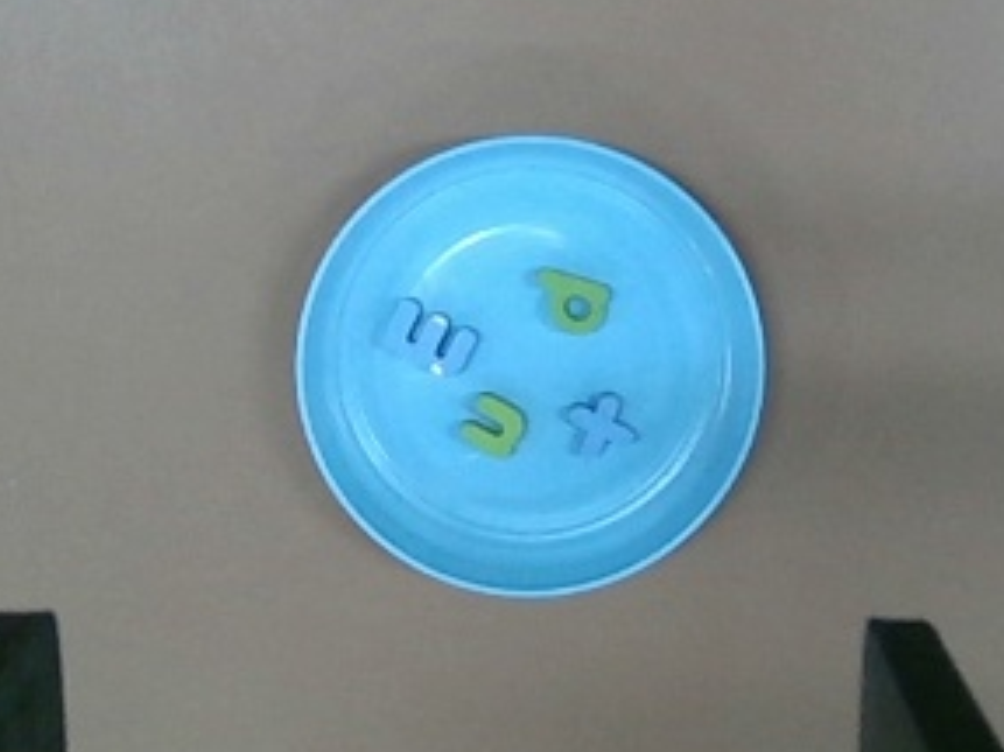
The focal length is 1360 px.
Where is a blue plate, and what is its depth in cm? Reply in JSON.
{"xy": [529, 362], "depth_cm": 59.9}
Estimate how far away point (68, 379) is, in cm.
60.0
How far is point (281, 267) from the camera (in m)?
0.60
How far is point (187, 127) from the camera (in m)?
0.59
